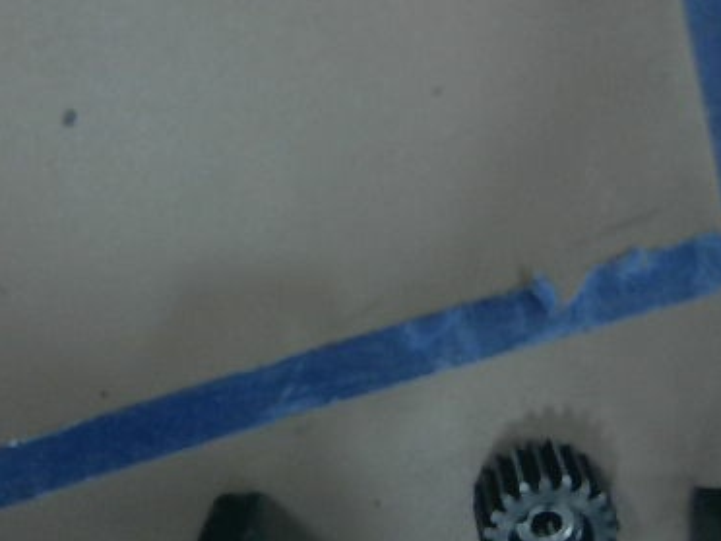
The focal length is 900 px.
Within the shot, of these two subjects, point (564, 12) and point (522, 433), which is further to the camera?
point (522, 433)

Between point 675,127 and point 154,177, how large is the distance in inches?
3.04

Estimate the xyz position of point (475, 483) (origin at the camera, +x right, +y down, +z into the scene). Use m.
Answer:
(0.019, 0.035, 0.150)

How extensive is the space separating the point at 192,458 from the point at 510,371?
5.3 cm

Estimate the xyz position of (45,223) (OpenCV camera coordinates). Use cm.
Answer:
(-4.6, -0.7, 13.5)

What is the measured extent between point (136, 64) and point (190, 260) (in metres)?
0.030

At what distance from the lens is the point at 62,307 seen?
139mm

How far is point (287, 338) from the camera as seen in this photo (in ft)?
0.464

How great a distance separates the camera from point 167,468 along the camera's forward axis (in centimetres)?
14.9

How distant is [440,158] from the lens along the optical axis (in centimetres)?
13.2

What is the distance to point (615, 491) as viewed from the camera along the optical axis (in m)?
0.151

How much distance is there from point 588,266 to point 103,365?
7.6 cm

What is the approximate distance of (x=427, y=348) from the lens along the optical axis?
5.58 inches

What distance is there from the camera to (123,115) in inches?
5.09

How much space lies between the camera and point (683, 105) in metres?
0.129

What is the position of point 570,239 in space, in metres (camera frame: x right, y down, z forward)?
(0.032, -0.005, 0.136)

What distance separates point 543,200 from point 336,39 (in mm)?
39

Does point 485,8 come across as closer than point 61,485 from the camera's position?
Yes

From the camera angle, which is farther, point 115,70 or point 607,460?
point 607,460

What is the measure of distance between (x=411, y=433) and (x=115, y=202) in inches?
2.32

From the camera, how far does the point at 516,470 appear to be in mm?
144
